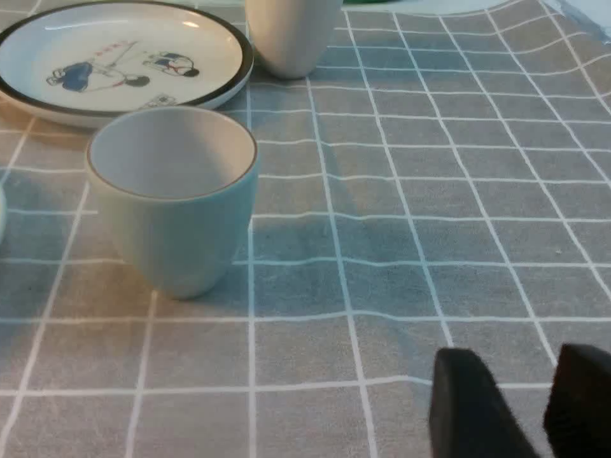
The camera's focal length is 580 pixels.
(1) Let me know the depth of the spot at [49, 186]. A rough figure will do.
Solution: The depth is 34 cm.
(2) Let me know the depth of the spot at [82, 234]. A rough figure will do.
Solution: The depth is 32 cm.
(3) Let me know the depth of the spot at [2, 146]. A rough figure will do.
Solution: The depth is 37 cm.
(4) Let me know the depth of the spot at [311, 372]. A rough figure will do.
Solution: The depth is 26 cm.
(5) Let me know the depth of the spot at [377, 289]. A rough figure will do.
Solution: The depth is 30 cm.
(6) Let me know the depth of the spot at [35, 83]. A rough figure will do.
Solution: The depth is 42 cm.
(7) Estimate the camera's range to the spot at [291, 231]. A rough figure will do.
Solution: Looks like 33 cm.
